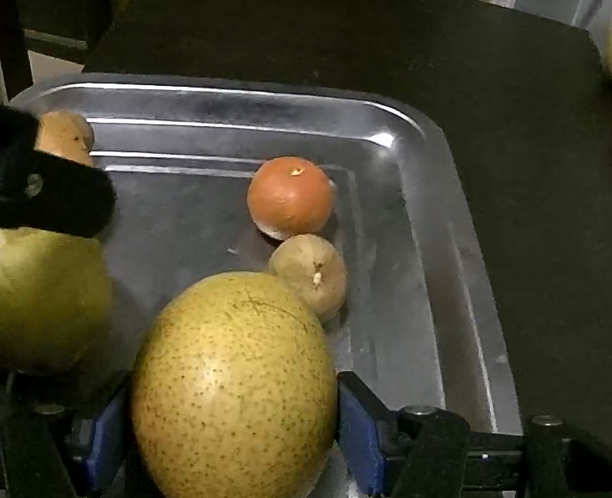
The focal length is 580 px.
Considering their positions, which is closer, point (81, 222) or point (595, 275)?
point (81, 222)

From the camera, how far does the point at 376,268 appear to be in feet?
0.74

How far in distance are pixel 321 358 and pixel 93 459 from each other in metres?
0.06

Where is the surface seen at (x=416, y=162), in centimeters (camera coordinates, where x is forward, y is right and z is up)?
(26.1, 5.1, 3.9)

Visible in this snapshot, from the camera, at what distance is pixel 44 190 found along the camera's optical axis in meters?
0.11

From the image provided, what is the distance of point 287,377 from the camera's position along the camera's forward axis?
11.8cm

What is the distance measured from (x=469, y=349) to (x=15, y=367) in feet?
0.48

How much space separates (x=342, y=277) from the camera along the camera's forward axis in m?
0.20

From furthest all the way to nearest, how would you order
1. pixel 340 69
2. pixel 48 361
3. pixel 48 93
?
pixel 340 69 → pixel 48 93 → pixel 48 361

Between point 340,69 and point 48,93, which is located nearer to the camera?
point 48,93

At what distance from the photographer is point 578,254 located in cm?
25.2

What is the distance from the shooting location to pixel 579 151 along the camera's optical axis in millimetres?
307

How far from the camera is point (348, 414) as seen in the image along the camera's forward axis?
0.12 metres

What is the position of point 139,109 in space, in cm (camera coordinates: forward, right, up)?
(26.4, -7.8, 6.7)

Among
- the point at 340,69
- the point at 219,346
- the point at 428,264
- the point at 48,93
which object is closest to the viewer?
the point at 219,346

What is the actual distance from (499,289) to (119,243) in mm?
153

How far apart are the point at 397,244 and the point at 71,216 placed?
0.15 metres

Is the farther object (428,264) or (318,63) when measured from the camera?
(318,63)

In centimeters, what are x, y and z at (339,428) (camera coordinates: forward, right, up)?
(13.0, 0.8, -4.1)

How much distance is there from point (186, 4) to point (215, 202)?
188mm

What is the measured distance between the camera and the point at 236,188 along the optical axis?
245 mm

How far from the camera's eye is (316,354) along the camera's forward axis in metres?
0.13

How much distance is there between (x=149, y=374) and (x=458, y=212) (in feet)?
0.50
